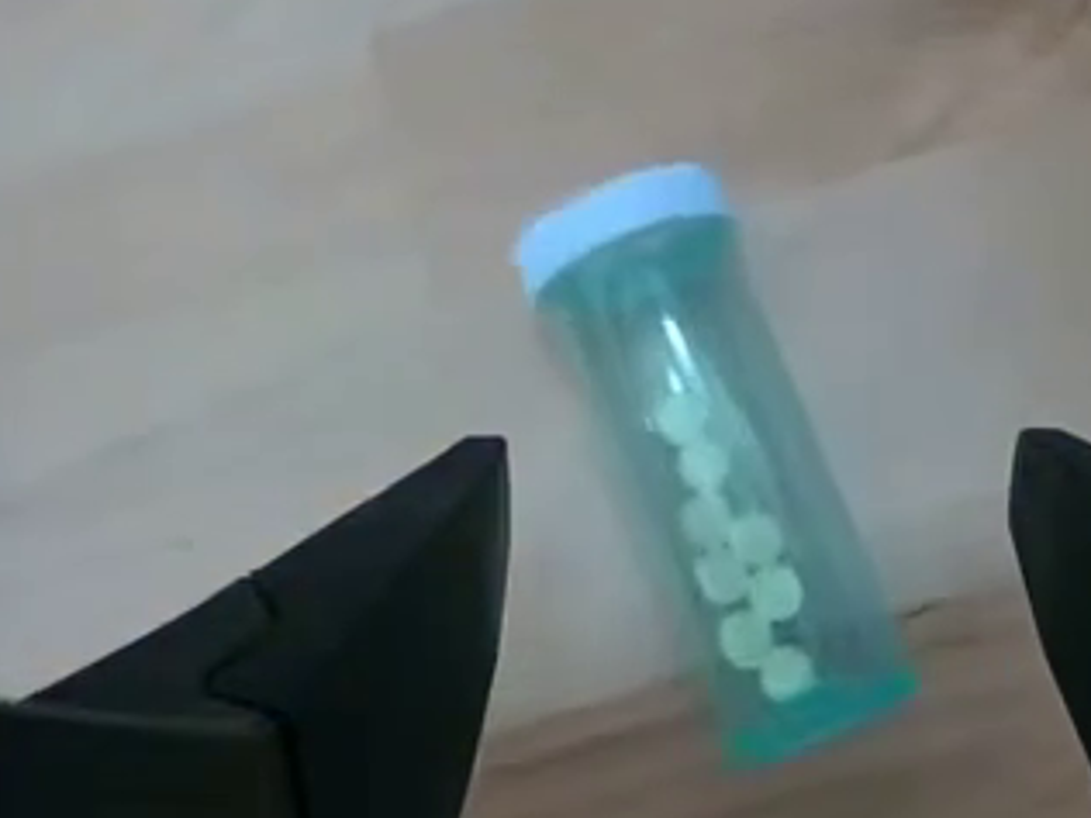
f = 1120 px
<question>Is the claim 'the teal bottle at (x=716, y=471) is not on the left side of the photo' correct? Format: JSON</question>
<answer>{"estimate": "yes"}</answer>
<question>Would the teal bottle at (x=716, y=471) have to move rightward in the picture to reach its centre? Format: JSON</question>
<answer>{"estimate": "no"}</answer>
